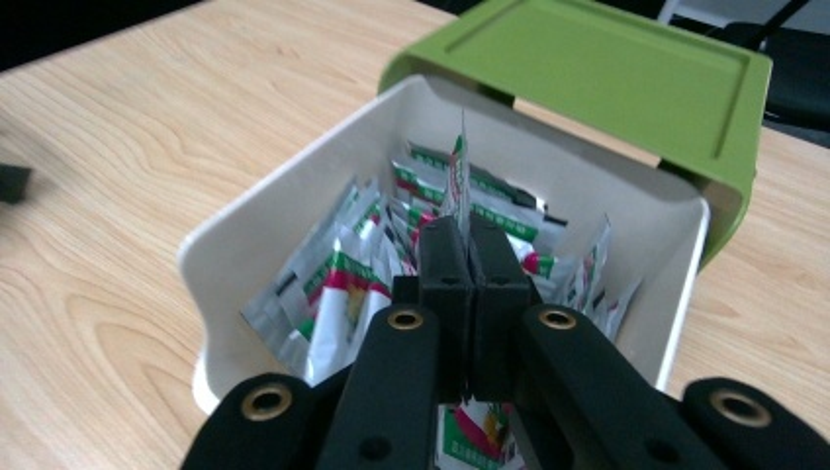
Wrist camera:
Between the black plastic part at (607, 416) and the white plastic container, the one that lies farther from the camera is the white plastic container.
